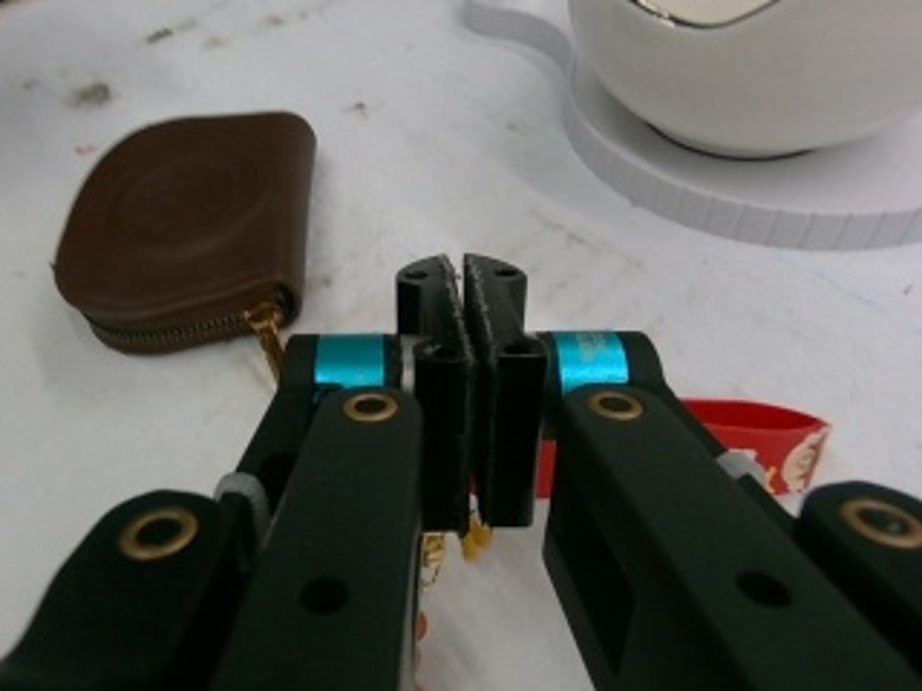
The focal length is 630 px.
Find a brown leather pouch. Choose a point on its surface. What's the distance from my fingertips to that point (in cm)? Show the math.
Where the fingertips would meet: at (455, 381), depth: about 11.2 cm
Brown leather pouch: at (180, 263), depth: about 20.3 cm
Ahead = object depth - fingertip depth = 20.3 - 11.2 = 9.1 cm
Right of the fingertips: about -8.2 cm
Down from the fingertips: about -3.3 cm
Straight-line distance = sqrt(ahead^2 + right^2 + down^2) = sqrt(9.1^2 + (-8.2)^2 + (-3.3)^2) = 12.7 cm
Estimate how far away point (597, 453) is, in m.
0.07
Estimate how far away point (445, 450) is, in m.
0.09
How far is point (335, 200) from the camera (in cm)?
25.3
